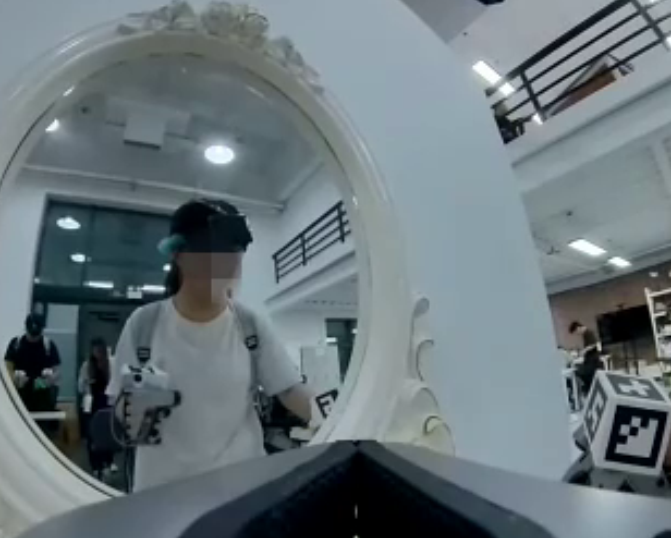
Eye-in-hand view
Q1. Now determine: the spot at pixel (253, 16) or the spot at pixel (532, 456), which is farther from the camera?
A1. My answer is the spot at pixel (532, 456).

Q2. Say the depth of the spot at pixel (88, 493).
A2. Roughly 8.3 inches.

Q3. How far from the camera would you say the spot at pixel (530, 454) is?
A3. It's about 23.6 inches away.

Q4. Let me know whether the spot at pixel (430, 166) is farther from the camera than 10 inches.
A4. yes

Q5. Can you measure the spot at pixel (253, 16) to the spot at pixel (532, 456)?
A5. 38.7 inches or so.

Q6. Given 15 inches, is the spot at pixel (465, 234) nearer the camera than that?
A6. no

